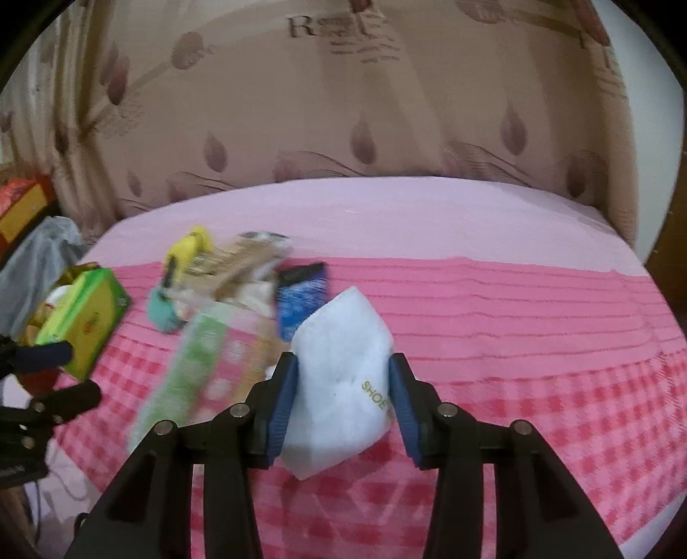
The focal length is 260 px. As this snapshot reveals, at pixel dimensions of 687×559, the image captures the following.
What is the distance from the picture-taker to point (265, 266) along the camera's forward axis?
21.8 centimetres

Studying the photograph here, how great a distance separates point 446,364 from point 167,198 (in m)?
0.636

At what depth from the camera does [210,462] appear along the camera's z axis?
0.174ft

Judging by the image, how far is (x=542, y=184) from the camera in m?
0.339

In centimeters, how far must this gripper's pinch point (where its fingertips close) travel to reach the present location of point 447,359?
9.4

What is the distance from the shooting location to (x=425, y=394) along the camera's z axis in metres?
0.087

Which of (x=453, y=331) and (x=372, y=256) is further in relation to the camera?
(x=372, y=256)

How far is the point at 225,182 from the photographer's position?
0.452 meters

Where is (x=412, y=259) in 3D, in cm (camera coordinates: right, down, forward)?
(7.2, -3.1, 26.2)

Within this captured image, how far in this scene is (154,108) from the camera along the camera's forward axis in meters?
0.325

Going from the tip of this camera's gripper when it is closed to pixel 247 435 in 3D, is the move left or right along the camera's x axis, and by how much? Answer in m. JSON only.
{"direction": "left", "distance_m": 0.030}

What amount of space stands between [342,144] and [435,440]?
1.349 ft

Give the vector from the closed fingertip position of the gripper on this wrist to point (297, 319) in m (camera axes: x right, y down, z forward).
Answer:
(-0.035, -0.015, 0.070)

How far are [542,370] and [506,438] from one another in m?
0.141

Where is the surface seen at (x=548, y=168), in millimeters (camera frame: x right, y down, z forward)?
(355, -210, 316)

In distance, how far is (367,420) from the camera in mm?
106

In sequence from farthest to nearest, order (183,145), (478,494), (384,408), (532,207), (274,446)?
(183,145) > (532,207) > (384,408) > (274,446) > (478,494)

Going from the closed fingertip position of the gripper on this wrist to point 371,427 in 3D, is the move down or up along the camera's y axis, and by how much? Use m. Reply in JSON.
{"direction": "down", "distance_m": 0.024}

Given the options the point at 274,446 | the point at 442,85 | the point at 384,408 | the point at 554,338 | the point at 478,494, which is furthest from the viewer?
the point at 442,85

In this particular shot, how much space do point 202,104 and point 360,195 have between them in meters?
0.333

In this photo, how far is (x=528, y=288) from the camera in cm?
21.9

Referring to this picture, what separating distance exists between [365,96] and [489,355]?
362 mm

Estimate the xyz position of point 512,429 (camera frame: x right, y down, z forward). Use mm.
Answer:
(55, 45, 64)

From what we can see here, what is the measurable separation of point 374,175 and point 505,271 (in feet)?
0.864

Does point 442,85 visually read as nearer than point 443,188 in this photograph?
Yes

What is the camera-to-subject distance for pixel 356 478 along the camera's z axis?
127mm
